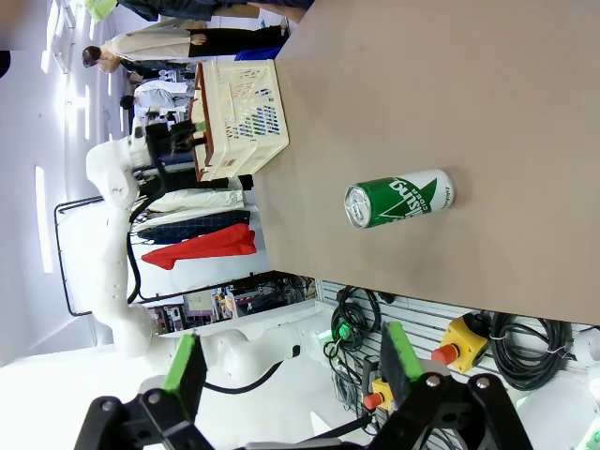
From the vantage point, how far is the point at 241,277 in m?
2.866

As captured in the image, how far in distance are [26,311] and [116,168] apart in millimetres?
2431

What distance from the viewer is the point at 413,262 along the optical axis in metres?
0.494

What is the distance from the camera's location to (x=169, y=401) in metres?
0.089

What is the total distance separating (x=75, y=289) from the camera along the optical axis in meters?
2.378

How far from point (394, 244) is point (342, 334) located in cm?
56.0

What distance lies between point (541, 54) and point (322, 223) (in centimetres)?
58.1

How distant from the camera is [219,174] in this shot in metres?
1.088

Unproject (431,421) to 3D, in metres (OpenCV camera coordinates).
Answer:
(0.037, 0.052, 0.078)

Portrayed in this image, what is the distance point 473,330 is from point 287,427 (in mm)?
1782

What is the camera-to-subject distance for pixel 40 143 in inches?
113.60

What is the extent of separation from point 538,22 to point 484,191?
205 millimetres

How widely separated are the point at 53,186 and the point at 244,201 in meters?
2.761

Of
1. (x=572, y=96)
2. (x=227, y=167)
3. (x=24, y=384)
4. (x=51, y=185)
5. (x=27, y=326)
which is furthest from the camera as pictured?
(x=51, y=185)

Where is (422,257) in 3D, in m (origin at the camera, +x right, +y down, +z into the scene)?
(0.182, 0.035, 0.476)

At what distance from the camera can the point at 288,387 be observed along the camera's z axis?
1981 millimetres

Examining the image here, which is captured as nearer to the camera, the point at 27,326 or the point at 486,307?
the point at 486,307

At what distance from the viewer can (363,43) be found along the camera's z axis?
0.488 metres

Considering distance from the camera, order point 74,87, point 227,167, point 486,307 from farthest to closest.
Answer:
point 74,87, point 227,167, point 486,307

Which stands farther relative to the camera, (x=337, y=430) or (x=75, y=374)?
(x=75, y=374)

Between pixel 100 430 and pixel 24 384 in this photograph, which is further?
pixel 24 384

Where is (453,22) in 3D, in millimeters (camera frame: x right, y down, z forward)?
(185, -252, 319)

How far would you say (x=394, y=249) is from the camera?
21.17 inches
